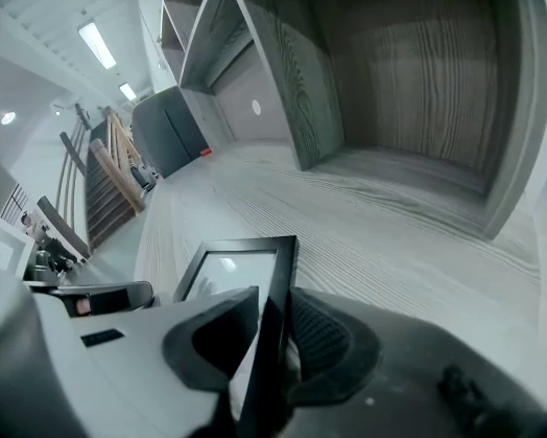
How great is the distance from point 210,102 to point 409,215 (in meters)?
0.82

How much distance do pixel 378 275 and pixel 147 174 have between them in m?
4.22

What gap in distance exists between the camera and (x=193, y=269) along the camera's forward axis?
15.3cm

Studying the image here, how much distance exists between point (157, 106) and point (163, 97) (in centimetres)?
5.1

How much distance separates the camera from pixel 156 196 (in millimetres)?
519

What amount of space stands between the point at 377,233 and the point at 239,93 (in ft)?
1.94

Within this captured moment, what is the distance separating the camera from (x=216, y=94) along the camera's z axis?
1.857 feet

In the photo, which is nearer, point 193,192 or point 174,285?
point 174,285

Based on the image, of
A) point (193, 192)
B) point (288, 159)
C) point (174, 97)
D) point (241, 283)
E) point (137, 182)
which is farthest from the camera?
point (137, 182)

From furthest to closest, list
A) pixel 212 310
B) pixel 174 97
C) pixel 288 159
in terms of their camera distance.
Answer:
pixel 174 97, pixel 288 159, pixel 212 310

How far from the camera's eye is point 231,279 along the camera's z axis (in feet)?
0.43

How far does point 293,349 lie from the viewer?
3.40 inches

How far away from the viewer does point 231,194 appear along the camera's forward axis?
0.28 metres

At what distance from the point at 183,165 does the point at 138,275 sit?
773 mm

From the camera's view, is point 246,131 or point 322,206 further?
point 246,131

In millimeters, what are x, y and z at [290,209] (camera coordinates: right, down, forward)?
(21, -11, 190)

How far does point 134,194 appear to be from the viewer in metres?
1.97

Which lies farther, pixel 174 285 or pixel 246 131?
pixel 246 131

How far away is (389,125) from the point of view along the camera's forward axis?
19.2 centimetres

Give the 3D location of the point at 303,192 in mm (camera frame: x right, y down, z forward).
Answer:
(40, -35, 206)

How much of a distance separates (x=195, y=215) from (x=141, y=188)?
12.086 ft

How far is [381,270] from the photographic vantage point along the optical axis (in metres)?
0.10

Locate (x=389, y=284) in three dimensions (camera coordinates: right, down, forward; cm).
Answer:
(8.3, 4.8, 9.4)
